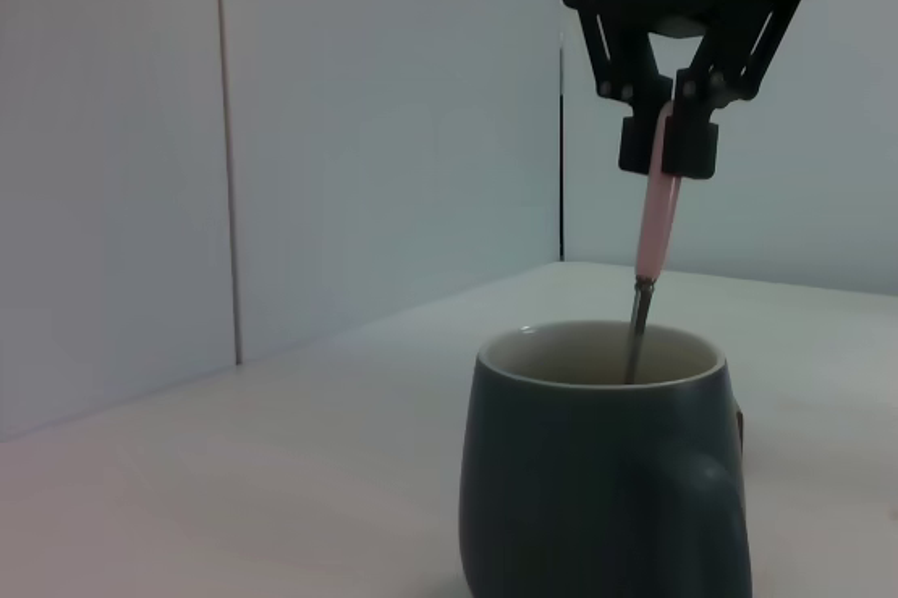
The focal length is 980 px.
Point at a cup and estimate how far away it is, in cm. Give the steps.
Position in the image: (599, 485)
Endpoints: (465, 441), (740, 441)
Apparent span = 740 - 465 = 275 px
Actual span ≈ 8.2 cm
Distance from the camera = focal length · actual span / apparent span = 980 · 8.2 / 275 = 29.2 cm
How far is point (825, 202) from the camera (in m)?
0.848
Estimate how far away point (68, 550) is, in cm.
38.3
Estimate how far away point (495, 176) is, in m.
0.860
